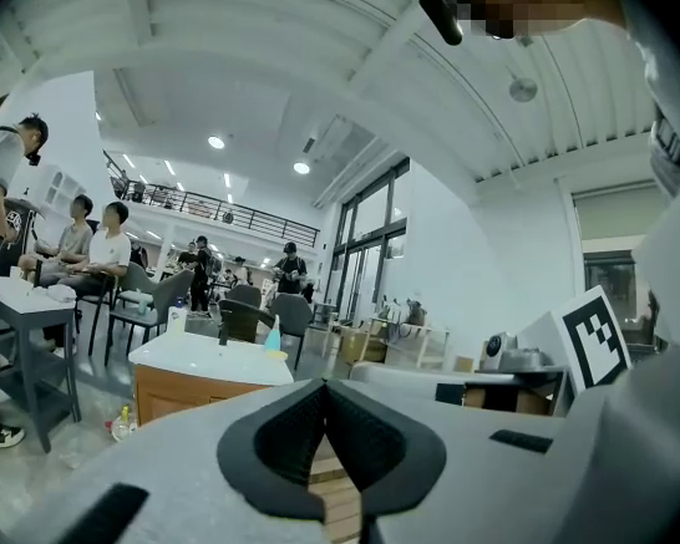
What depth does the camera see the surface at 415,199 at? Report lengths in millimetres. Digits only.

3194

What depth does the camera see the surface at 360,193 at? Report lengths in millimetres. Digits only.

5861

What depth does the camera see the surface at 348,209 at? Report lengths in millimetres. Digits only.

6393

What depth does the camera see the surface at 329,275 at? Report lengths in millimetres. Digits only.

6206

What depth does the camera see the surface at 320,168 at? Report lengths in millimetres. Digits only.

6090

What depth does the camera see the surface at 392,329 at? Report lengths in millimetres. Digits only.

2010

